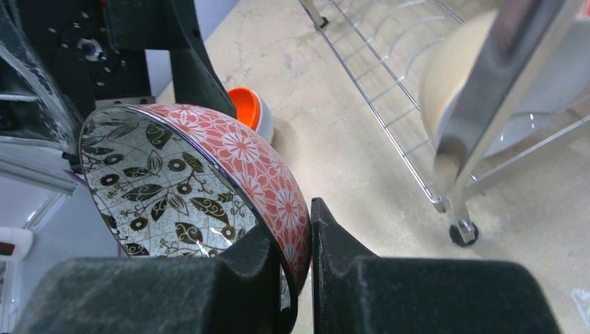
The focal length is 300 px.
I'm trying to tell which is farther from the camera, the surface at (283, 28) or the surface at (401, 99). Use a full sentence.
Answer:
In terms of distance to the camera, between the surface at (283, 28) and the surface at (401, 99) the larger belongs to the surface at (283, 28).
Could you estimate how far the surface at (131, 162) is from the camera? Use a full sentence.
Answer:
The z-distance from the camera to the surface at (131, 162) is 147 mm.
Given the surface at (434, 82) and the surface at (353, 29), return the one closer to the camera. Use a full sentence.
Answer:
Between the surface at (353, 29) and the surface at (434, 82), the nearer to the camera turns out to be the surface at (434, 82).
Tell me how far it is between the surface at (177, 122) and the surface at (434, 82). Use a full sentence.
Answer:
Measured point to point, the surface at (177, 122) and the surface at (434, 82) are 174 mm apart.
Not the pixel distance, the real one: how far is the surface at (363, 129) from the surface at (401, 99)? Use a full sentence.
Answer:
The segment joining the surface at (363, 129) and the surface at (401, 99) has a length of 56 mm.
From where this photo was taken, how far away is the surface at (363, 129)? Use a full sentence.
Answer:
In camera coordinates, the surface at (363, 129) has a depth of 368 mm.
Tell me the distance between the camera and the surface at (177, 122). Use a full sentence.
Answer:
From the look of it, the surface at (177, 122) is 96 mm from the camera.
